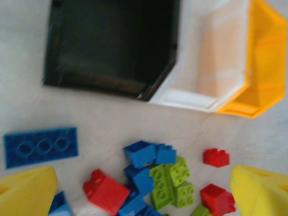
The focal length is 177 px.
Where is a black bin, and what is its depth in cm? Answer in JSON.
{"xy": [112, 45], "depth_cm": 23.0}
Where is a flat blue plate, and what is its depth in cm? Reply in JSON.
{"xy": [40, 146], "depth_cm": 17.4}
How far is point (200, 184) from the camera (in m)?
0.311
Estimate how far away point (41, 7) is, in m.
0.192
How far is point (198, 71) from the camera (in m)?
0.309
